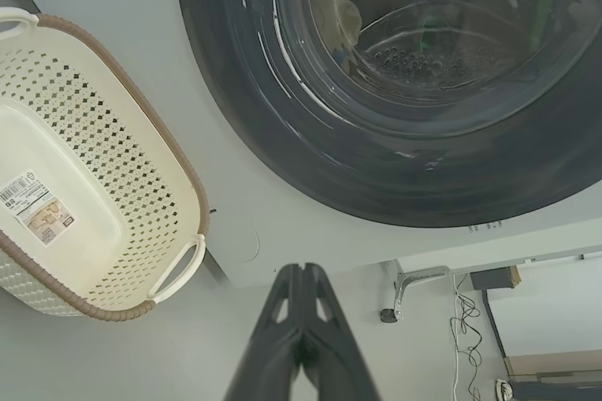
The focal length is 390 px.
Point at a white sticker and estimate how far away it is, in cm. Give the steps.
Pixel: (26, 197)
Edges: (11, 180), (61, 234)
Span in pixels = sqrt((61 - 11)^2 + (234 - 180)^2) = 74 px
Actual span: about 8.2 cm
Distance from the camera = focal length * actual span / span in pixels = 390 * 8.2 / 74 = 43.2 cm
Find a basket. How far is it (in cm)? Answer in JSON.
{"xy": [43, 171], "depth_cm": 47.7}
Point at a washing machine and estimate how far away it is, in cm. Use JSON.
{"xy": [425, 98], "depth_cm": 44.2}
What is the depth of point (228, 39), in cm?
40.2
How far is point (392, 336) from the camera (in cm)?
139.1
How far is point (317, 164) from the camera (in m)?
0.446
